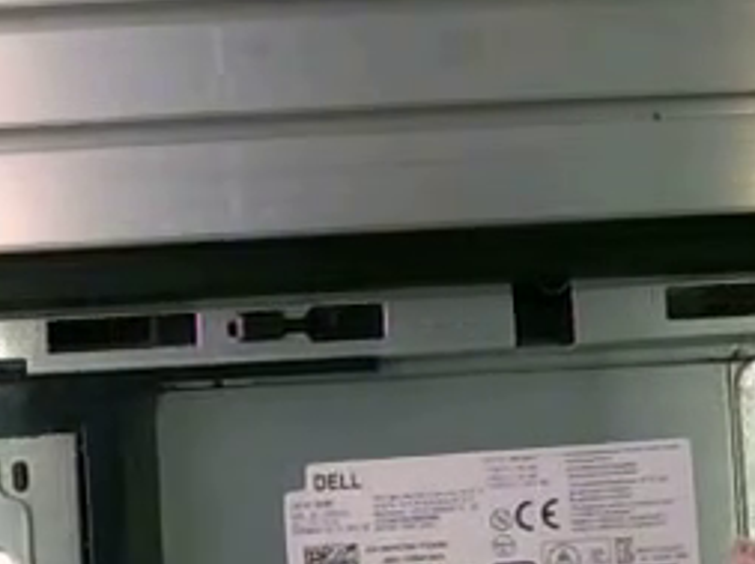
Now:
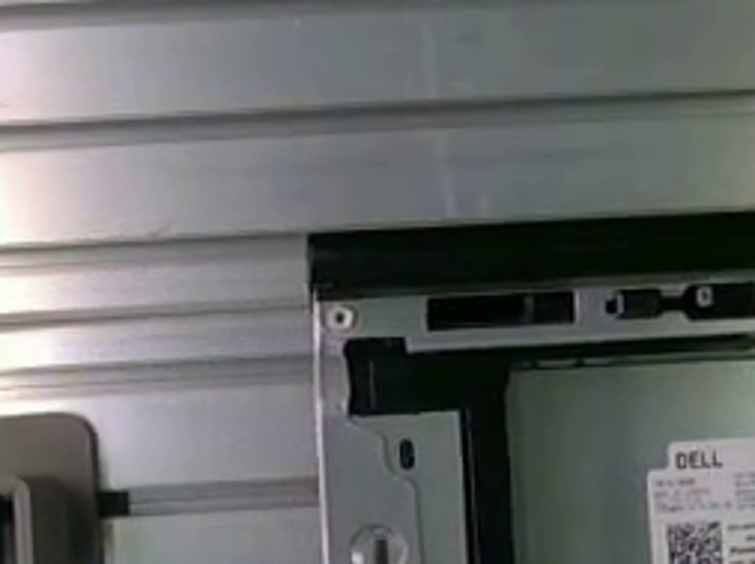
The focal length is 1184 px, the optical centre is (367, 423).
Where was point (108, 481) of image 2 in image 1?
out of view
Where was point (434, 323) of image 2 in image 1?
[54, 346]
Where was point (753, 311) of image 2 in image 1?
[377, 333]
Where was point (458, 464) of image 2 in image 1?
[72, 486]
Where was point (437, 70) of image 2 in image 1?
[228, 82]
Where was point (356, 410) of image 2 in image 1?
out of view
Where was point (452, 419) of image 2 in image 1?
[67, 441]
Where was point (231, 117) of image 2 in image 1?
[21, 130]
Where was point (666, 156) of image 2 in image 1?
[459, 167]
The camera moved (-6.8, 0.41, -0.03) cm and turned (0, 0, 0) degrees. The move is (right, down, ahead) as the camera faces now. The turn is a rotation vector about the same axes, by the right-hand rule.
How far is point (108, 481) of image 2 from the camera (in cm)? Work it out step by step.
Match in image 1: out of view, so can't triangulate
Estimated depth: about 37.7 cm
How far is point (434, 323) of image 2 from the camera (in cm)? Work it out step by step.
Match in image 1: (54, 346)
Lens distortion: small
With the camera's turn undone = (54, 346) rotated by (0, 0, 0) degrees = (54, 346)
Parallax in x = 54 - 434 = -380 px
Pixels from centre = 54 - 367 = -313 px
Depth = (focal length * move right - pixels from centre * move ahead) / parallax = (1184 * (-6.8) - (-313) * (-0.03)) / (-380) = (-8051.2 - 9.39) / (-380) = -8060.59 / (-380) = 21.2 cm
